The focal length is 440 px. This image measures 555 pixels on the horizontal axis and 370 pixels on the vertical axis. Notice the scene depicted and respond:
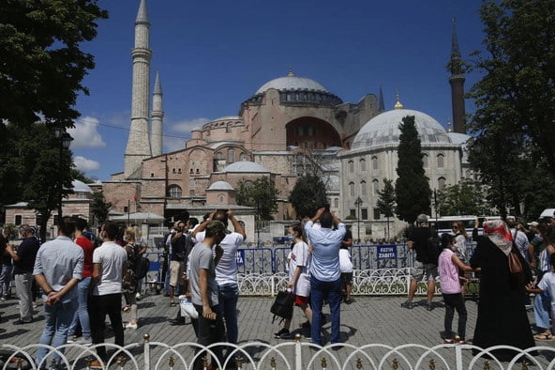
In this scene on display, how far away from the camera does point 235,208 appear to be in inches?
1403

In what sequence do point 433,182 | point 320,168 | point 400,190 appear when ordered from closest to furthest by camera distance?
point 400,190 → point 433,182 → point 320,168

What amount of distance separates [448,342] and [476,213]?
1320 inches

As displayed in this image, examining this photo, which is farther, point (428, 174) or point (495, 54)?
point (428, 174)

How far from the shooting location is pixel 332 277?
5615 millimetres

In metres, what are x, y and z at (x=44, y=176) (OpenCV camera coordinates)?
(-17.82, -0.68, 33.49)

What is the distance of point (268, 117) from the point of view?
6092cm

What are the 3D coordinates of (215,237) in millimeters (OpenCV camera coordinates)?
(-653, 544, 4604)

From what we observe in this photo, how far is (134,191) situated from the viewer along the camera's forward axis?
51498 millimetres

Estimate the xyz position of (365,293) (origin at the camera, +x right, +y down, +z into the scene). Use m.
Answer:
(2.08, 2.57, 10.50)

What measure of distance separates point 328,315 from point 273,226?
103 feet

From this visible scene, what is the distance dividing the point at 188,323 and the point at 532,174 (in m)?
34.4

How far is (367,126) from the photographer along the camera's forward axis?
51.6m

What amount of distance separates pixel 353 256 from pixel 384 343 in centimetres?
803

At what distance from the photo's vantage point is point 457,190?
38046 millimetres

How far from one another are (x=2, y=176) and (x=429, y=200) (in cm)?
3873

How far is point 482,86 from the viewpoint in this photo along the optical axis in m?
19.1

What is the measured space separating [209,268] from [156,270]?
9440 millimetres

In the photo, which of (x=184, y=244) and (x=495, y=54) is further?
(x=495, y=54)

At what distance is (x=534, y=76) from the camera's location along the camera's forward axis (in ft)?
56.0

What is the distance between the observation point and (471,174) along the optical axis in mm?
47503

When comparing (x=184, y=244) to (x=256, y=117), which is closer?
(x=184, y=244)

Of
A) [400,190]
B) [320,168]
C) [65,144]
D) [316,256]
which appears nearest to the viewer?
[316,256]
